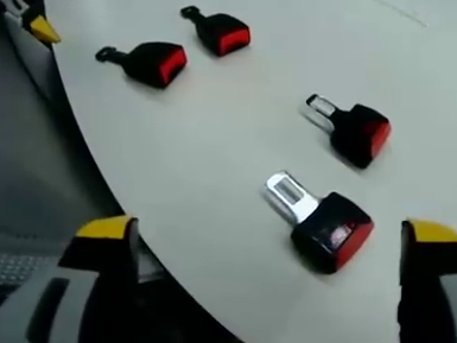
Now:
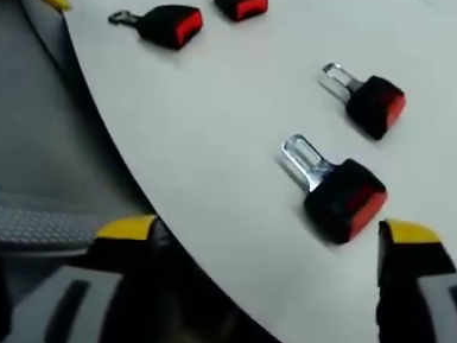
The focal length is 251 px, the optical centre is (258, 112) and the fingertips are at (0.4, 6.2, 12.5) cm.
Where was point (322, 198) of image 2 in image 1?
[309, 231]
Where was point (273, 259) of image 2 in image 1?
[264, 289]
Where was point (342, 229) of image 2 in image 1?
[329, 260]
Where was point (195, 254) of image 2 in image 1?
[190, 289]
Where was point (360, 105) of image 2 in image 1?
[344, 135]
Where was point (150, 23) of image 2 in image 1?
[135, 60]
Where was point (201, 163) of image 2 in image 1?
[190, 202]
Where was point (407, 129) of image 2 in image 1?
[394, 155]
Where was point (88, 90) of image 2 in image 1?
[78, 127]
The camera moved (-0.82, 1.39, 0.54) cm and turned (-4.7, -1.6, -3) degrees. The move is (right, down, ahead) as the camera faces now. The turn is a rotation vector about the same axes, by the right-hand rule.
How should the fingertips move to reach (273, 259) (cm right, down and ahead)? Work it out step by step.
Same point in image 1: (264, 289)
Lens distortion: too large to triangulate
Estimated depth ~ 15.1 cm
Right of the camera ~ 1.1 cm
Down from the camera ~ 10.1 cm
Offset = (right, down, depth) - fingertips = (1.1, 10.1, 15.1) - (0.4, 6.2, 12.5) = (0.7, 3.9, 2.6) cm
Between the fingers? no
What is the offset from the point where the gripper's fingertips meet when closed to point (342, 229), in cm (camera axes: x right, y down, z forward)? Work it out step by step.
Same point in image 1: (329, 260)
Lens distortion: large, but it has little effect on this depth
Corrected for the turn = (329, 260) rotated by (4.7, 1.6, 3) degrees = (326, 238)
Disparity in x = 326 - 342 = -16 px
Pixels from centre = 326 - 258 = 68 px
Depth = (focal length * move right - pixels from centre * move ahead) / disparity = (251 * (-0.82) - 68 * 0.54) / (-16) = (-205.82 - 36.72) / (-16) = -242.54 / (-16) = 15.2 cm
Right of the camera ~ 5.8 cm
Down from the camera ~ 8.0 cm
Offset = (right, down, depth) - fingertips = (5.8, 8.0, 15.2) - (0.4, 6.2, 12.5) = (5.4, 1.8, 2.7) cm
Between the fingers? no
